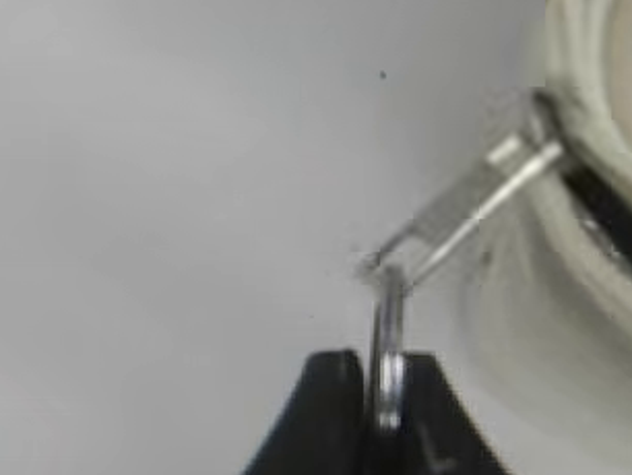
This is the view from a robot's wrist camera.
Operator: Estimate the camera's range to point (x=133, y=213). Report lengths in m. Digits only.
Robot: 0.320
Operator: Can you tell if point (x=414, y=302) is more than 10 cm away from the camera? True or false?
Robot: true
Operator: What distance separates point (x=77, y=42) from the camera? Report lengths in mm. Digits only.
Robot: 345
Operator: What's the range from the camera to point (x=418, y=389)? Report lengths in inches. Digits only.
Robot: 4.2
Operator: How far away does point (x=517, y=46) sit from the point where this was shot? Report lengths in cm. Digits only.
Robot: 31.8
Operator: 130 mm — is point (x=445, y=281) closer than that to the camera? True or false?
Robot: false
